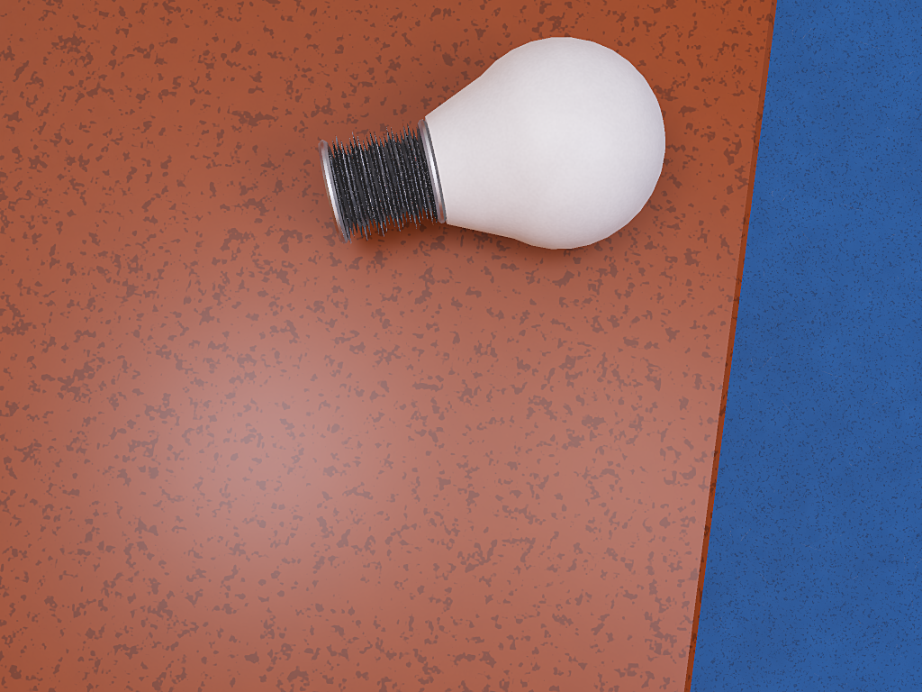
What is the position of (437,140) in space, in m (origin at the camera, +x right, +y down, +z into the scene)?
(-0.005, -0.047, 0.254)

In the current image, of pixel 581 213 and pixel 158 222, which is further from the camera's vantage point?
pixel 158 222

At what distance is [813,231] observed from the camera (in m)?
1.14

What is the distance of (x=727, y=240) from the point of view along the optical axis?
11.45 inches

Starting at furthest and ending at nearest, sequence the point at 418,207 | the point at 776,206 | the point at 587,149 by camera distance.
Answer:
1. the point at 776,206
2. the point at 418,207
3. the point at 587,149

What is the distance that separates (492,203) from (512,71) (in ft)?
0.10

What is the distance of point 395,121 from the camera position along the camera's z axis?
0.29 m

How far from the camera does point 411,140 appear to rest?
10.05 inches

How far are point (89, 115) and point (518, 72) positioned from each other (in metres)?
0.12

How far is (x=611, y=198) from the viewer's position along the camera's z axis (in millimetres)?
251

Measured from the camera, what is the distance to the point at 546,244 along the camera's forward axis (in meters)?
0.26

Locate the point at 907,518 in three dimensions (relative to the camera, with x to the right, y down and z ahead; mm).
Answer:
(446, 172, 1112)

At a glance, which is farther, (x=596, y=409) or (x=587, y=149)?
(x=596, y=409)

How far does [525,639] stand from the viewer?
0.28m

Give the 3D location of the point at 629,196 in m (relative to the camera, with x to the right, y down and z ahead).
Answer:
(0.038, -0.034, 0.254)

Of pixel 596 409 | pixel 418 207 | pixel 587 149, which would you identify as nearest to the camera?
pixel 587 149

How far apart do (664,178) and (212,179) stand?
11.9cm

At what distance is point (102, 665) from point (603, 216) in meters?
0.17

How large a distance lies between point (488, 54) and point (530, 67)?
0.05 metres

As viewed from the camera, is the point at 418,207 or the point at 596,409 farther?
the point at 596,409

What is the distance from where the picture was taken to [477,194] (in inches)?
9.98

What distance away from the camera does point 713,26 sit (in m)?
0.30

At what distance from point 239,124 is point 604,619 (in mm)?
159
